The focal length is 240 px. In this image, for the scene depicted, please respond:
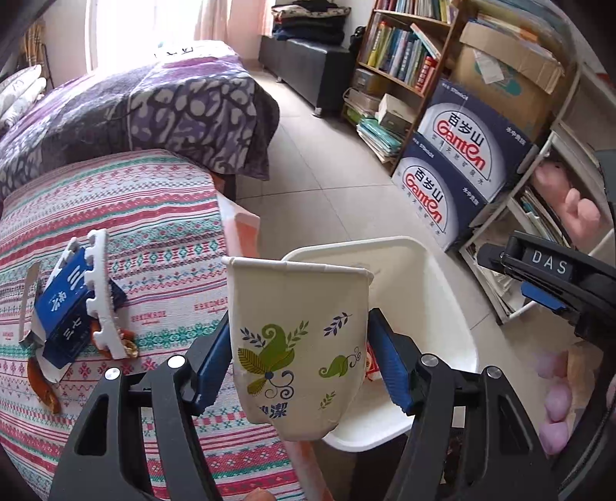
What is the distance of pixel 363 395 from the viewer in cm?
38.5

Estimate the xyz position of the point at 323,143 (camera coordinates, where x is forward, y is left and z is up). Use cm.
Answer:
(93.1, -8.6, 47.4)

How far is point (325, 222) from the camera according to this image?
26.34 inches

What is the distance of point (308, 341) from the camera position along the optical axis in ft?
0.294

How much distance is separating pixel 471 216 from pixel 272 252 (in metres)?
0.580

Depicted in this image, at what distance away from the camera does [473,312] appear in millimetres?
577

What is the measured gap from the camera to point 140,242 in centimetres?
22.8

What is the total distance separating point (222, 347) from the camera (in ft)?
0.279

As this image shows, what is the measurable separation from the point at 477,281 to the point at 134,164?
98.1 cm

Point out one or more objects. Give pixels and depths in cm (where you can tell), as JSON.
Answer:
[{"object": "purple quilt", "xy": [154, 100], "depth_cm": 33.1}, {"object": "paper cup", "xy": [300, 347], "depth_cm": 8.9}, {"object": "white bin", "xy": [443, 278], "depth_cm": 28.4}, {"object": "blue carton", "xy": [66, 320]}, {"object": "striped tablecloth", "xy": [135, 216], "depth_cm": 24.7}, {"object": "bookcase", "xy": [404, 50]}]

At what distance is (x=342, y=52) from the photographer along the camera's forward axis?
0.781m

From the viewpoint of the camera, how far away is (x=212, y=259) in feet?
0.777

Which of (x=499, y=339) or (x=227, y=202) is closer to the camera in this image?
(x=227, y=202)

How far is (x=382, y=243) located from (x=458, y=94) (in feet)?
1.998

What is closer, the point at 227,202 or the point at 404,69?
the point at 227,202

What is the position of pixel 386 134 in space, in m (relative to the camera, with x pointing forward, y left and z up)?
(0.798, -0.324, 0.471)

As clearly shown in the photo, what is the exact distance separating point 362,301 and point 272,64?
2022 millimetres

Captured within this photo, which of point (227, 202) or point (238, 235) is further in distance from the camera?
point (227, 202)
